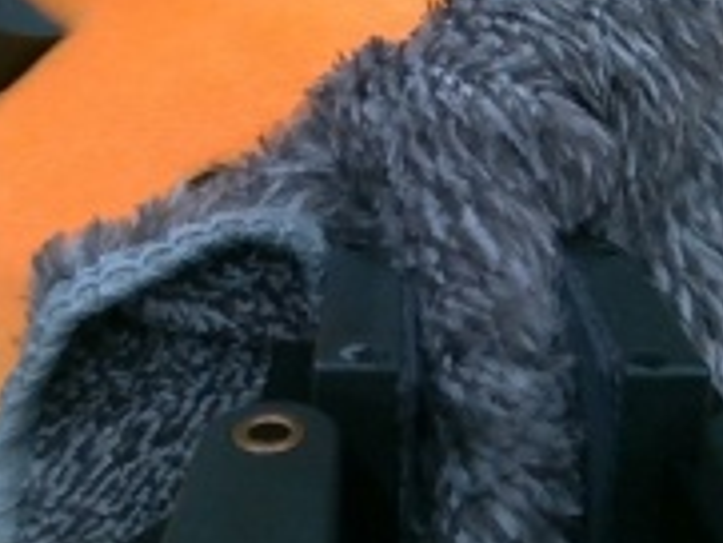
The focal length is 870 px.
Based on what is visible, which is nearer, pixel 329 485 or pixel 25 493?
pixel 329 485

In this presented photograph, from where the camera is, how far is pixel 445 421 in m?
0.08

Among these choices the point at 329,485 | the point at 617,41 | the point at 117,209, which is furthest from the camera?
the point at 117,209

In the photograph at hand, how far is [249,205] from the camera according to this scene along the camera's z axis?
9.3 centimetres

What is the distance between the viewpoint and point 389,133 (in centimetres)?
8.7

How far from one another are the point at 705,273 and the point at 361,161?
4.2 cm

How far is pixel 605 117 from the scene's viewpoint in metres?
0.09

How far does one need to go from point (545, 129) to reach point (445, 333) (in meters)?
0.02

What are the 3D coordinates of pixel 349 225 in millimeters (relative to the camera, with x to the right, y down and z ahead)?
(-1, -5, 88)

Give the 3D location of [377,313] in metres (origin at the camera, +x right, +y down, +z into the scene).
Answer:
(0.001, 0.004, 0.077)

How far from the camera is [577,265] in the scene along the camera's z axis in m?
0.09

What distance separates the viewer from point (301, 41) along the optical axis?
0.416 ft

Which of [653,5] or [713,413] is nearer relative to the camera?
[713,413]

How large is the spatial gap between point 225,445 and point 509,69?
48 mm

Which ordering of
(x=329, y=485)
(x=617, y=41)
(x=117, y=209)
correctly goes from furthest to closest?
(x=117, y=209) → (x=617, y=41) → (x=329, y=485)

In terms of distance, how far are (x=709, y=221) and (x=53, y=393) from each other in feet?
0.25

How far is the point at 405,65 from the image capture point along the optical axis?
9.1 centimetres

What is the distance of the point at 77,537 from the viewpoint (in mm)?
92

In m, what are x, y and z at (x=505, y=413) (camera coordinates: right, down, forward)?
(0.013, 0.013, 0.078)

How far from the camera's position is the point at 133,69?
0.13 m

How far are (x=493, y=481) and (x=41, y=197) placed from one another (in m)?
0.08
